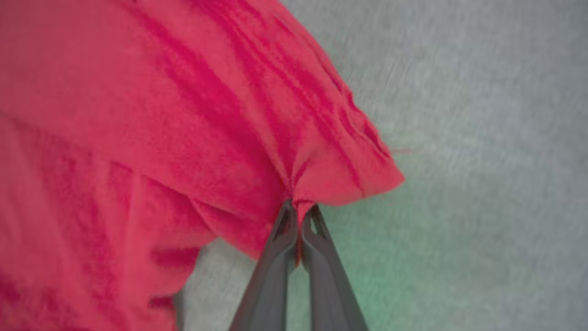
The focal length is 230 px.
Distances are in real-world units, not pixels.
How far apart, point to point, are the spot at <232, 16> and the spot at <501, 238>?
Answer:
6.9 inches
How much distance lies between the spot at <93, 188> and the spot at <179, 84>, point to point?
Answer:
2.6 inches
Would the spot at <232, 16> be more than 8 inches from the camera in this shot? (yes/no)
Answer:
no
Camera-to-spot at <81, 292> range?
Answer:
4.4 inches
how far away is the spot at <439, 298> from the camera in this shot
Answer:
4.5 inches
